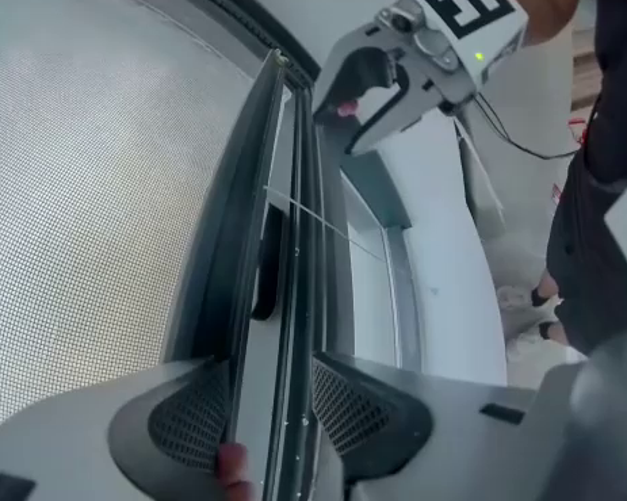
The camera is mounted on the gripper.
depth of the bar at <275, 322>
In m, please. Roughly is fine.
Answer: 0.16 m
depth of the spot at pixel <327, 333>
In m, please. Roughly is fine.
Answer: 0.15 m
depth of the spot at pixel <214, 111>
In m, please. Roughly is fine.
Answer: 0.23 m
depth of the spot at pixel <230, 149>
In m, please. Roughly is fine.
Answer: 0.14 m
depth of the spot at pixel <263, 316>
In m, please. Roughly is fine.
Answer: 0.16 m
